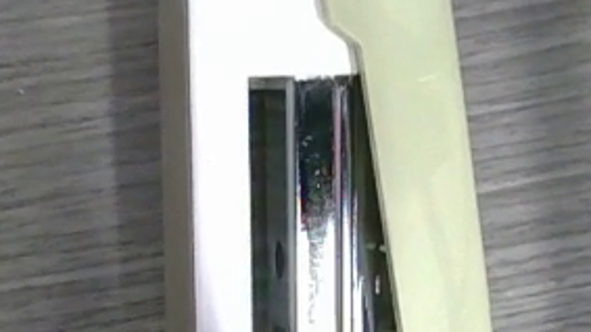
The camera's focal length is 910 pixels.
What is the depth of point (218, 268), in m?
0.135
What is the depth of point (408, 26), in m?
0.133
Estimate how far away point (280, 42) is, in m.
0.133
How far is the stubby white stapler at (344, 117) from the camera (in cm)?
13.8
